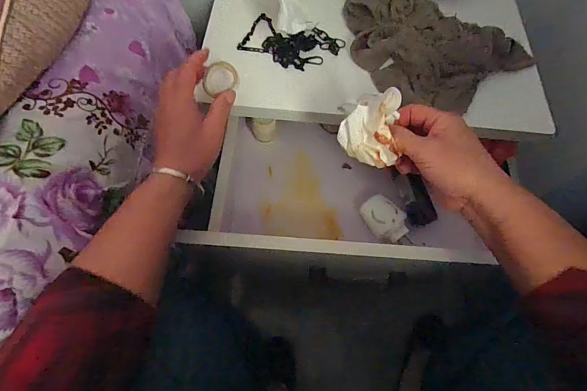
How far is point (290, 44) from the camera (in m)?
0.471
